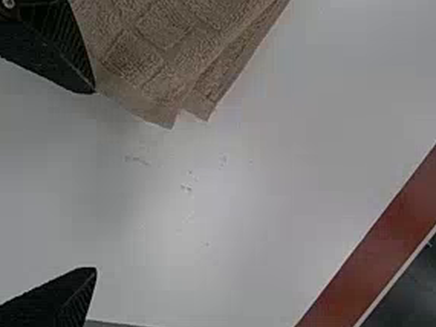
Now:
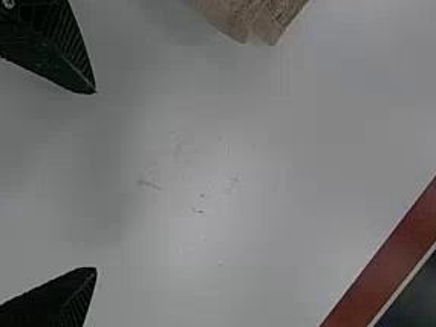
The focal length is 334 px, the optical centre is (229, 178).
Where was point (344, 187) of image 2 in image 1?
[331, 169]
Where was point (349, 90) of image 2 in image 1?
[335, 74]
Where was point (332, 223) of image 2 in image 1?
[319, 206]
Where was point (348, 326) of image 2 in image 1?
[339, 318]
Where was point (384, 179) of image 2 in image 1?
[370, 163]
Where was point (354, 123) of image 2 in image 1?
[340, 106]
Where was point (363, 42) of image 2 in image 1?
[348, 25]
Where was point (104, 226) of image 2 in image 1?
[95, 201]
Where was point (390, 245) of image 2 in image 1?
[382, 238]
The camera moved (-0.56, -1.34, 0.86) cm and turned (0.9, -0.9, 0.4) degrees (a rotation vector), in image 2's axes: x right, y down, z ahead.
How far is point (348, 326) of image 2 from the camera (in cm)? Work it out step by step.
Same point in image 1: (339, 318)
Lens distortion: small
With the camera's turn undone = (339, 318) rotated by (-0.9, 0.9, -0.4) degrees = (347, 324)
Parallax in y = 324 - 326 = -2 px, too small to triangulate
Depth by eye ~ 255.5 cm
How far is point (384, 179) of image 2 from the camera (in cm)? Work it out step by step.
Same point in image 1: (370, 163)
Lens distortion: small
With the camera's turn undone = (370, 163) rotated by (-0.9, 0.9, -0.4) degrees = (376, 167)
Parallax in y = 167 - 179 = -12 px
Pixels from centre = 167 - 178 = -11 px
Depth = (focal length * move down - pixels from centre * move ahead) / parallax = (334 * (-1.34) - (-11) * 0.86) / (-12) = (-447.56 - (-9.46)) / (-12) = -438.1 / (-12) = 36.5 cm
